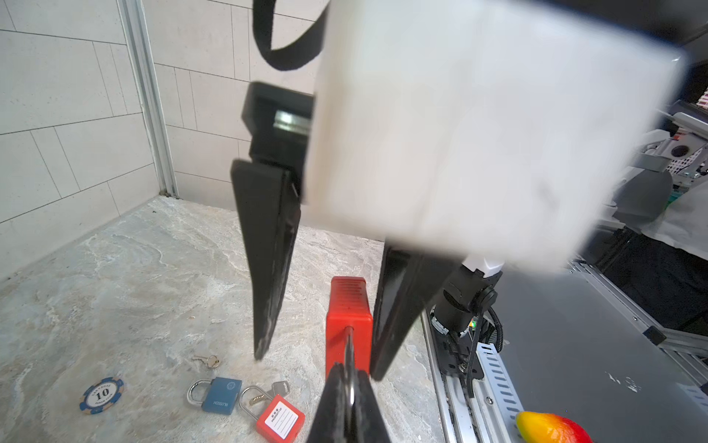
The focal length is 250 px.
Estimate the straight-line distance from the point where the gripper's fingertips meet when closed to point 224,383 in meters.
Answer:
0.31

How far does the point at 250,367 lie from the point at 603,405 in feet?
1.86

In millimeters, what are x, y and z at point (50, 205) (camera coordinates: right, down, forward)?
(-565, -57, 480)

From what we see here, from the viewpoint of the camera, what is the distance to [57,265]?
45.5 centimetres

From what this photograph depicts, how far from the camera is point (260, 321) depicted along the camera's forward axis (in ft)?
0.35

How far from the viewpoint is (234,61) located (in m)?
0.59

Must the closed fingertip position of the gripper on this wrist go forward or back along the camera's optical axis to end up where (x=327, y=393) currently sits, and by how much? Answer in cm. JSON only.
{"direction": "back", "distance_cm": 1.8}

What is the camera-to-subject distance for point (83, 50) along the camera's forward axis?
48.6cm

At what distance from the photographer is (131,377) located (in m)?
0.33

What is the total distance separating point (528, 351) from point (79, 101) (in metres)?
0.98

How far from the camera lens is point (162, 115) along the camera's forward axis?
66.1cm

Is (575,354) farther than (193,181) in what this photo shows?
No

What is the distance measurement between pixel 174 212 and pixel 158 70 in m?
0.33

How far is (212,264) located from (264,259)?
0.49 metres

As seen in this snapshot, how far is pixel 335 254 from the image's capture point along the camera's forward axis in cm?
61.3

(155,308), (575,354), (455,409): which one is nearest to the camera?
(455,409)

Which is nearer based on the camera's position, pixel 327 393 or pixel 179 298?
pixel 327 393

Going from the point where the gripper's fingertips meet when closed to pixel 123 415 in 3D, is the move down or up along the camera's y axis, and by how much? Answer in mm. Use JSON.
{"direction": "down", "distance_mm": 150}

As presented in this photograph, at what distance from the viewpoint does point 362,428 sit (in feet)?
0.21

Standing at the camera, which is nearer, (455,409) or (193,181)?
(455,409)

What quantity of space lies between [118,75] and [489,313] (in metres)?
0.95

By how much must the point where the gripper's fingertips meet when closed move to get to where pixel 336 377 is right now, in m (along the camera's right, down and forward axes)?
(-0.001, -0.006, -0.011)

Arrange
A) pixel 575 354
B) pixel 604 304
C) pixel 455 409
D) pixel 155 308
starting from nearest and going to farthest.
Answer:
1. pixel 455 409
2. pixel 155 308
3. pixel 575 354
4. pixel 604 304

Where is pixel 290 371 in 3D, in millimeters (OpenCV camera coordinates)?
(-76, 189, 369)

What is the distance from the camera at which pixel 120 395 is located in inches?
12.16

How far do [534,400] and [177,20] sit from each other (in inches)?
38.61

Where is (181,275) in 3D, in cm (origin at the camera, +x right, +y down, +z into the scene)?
(-31.2, 7.4, 48.3)
